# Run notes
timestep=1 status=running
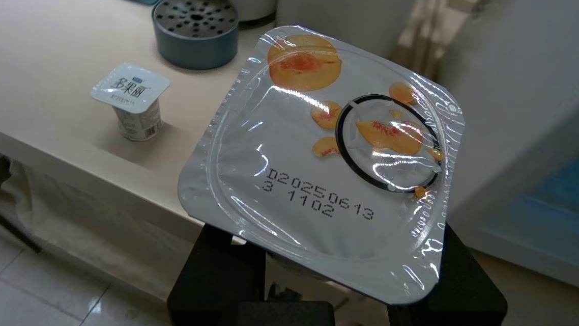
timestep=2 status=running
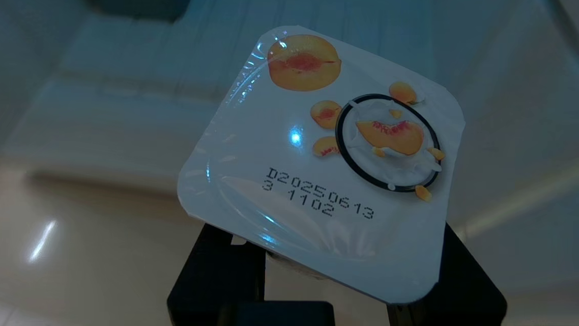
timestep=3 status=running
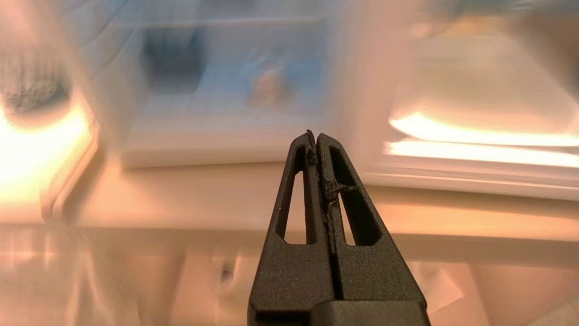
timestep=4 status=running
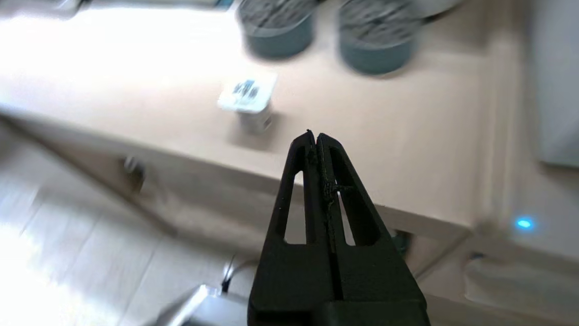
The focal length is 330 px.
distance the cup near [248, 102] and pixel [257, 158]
approx. 0.075 metres
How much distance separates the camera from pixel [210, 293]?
approx. 1.247 metres
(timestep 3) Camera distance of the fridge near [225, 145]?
approx. 0.504 metres
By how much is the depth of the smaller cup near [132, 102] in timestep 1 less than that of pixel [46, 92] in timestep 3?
0.262 metres
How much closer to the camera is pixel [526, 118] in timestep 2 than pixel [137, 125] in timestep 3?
0.372 metres
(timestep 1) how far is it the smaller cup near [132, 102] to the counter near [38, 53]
approx. 0.216 metres
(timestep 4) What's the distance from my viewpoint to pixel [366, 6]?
approx. 0.477 metres
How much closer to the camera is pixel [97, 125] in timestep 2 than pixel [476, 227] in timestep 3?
0.207 metres
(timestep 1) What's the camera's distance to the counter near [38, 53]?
approx. 0.440 metres
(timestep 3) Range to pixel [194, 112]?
approx. 0.547 metres
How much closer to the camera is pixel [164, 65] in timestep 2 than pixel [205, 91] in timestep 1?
0.176 metres
